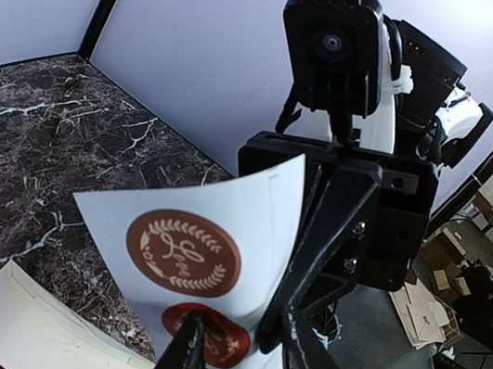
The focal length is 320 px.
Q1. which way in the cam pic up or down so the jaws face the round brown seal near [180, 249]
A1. Up.

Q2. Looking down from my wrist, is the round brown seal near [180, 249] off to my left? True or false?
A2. True.

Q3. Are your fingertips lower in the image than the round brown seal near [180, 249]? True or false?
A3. True.

